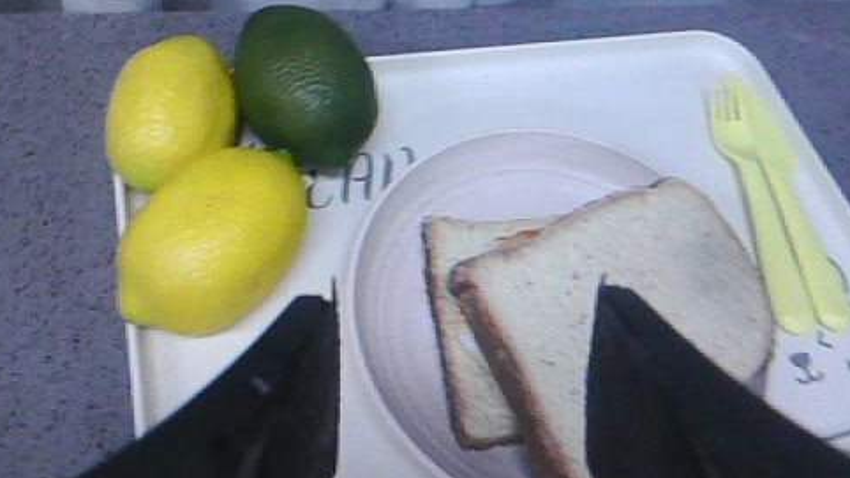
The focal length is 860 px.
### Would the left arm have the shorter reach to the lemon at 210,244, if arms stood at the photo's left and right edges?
Yes.

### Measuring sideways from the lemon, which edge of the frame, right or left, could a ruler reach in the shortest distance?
Left.

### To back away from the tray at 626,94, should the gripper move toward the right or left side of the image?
Left.

